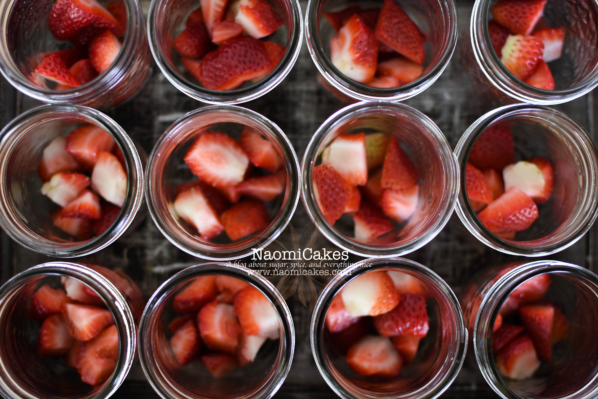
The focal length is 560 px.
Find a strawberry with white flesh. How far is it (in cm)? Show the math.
Position in the image: (355, 51)
Endpoints: (349, 18), (361, 82)
Span in pixels = sqrt((361 - 349)^2 + (82 - 18)^2) = 65 px
Real span: about 3.1 cm
Distance from the camera = focal length * real span / span in pixels = 560 * 3.1 / 65 = 26.7 cm
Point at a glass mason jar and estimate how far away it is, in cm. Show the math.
Position in the image: (422, 158)
Endpoints: (344, 107), (432, 238)
Span in pixels = sqrt((432 - 344)^2 + (238 - 107)^2) = 158 px
Real span: about 7.2 cm
Distance from the camera = focal length * real span / span in pixels = 560 * 7.2 / 158 = 25.5 cm
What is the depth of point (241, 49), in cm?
26.3
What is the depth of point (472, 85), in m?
0.289
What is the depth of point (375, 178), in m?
0.280
